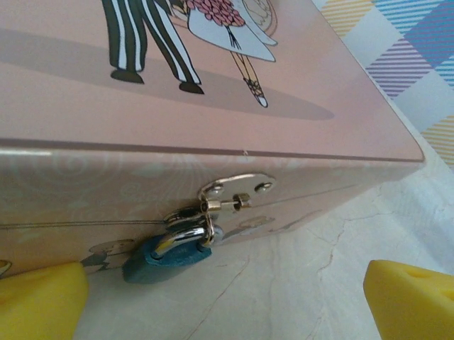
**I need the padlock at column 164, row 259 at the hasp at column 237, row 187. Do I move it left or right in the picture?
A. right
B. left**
A.

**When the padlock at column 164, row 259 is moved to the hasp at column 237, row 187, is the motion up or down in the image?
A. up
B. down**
A.

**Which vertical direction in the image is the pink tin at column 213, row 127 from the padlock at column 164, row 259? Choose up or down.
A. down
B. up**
B.

